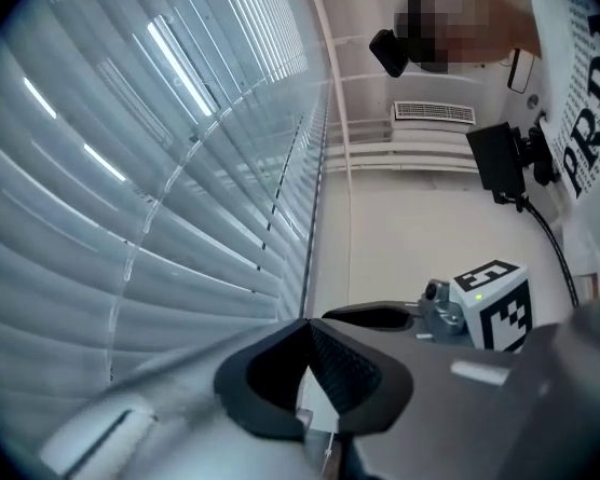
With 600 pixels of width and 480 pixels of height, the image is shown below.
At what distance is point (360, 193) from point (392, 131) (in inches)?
32.51

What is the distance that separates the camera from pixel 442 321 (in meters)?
0.118

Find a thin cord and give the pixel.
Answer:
[328, 453]

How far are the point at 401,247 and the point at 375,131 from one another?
1.469 m

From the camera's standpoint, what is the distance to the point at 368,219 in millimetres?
1753

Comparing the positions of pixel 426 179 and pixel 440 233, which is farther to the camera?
pixel 426 179

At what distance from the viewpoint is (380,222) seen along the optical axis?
1705 mm

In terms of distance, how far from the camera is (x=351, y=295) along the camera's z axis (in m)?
1.456

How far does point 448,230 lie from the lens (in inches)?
57.33

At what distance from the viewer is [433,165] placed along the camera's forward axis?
5.083 feet

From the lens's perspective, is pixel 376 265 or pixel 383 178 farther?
pixel 383 178

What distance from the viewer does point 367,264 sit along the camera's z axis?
1.541 meters

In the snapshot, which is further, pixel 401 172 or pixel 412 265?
pixel 401 172

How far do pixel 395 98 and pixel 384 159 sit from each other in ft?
2.647

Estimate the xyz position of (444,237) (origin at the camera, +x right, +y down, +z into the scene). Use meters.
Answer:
(1.574, -0.008, 1.439)

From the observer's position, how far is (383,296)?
1.381 metres

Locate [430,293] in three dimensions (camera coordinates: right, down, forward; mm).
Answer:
(144, 61, 149)

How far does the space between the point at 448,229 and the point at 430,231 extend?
250 millimetres
